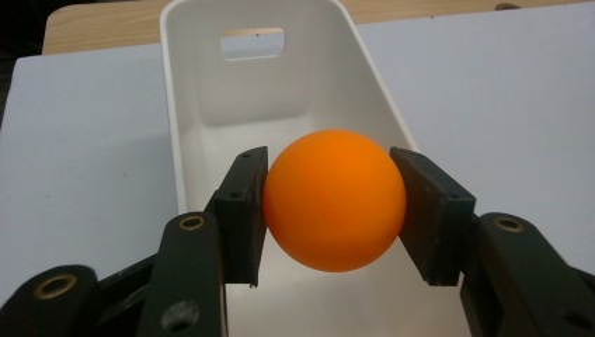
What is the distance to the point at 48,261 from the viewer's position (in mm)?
182

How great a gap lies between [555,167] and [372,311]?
0.673 ft

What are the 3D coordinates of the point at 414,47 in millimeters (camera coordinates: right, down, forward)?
(122, -127, 317)

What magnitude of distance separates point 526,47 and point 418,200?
363 mm

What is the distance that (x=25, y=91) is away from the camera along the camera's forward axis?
24.0 centimetres

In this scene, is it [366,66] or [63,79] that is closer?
[366,66]

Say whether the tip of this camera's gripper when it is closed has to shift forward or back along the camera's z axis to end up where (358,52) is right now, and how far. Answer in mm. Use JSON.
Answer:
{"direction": "forward", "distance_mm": 46}

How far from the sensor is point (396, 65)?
30.0 cm

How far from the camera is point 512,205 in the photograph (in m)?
0.232

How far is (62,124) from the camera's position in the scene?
22.9 centimetres

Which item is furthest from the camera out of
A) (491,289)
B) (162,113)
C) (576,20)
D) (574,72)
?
(576,20)

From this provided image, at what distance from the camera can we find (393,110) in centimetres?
13.5

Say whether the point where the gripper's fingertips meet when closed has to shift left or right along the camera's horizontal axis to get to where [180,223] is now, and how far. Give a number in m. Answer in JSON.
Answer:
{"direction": "left", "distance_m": 0.038}

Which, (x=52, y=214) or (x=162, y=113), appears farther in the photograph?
(x=162, y=113)

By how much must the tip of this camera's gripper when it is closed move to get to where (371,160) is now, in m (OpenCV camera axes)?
(0.010, -0.004, -0.027)

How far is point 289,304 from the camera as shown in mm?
181

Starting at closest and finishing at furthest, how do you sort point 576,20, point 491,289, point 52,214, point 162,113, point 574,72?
point 491,289
point 52,214
point 162,113
point 574,72
point 576,20

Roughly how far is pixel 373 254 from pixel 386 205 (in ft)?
0.045

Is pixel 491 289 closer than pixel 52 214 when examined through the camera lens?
Yes

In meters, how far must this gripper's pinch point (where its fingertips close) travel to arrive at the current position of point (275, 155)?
0.121

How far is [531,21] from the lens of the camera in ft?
1.187

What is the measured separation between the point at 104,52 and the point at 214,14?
157 millimetres

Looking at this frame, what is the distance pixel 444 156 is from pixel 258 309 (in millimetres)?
184

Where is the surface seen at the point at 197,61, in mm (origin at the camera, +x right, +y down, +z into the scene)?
(-63, -68, 191)

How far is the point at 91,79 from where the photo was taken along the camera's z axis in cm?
25.2

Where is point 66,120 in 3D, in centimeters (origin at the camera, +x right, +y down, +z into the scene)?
(-17.7, -3.7, 23.1)

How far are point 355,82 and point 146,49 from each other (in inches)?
8.28
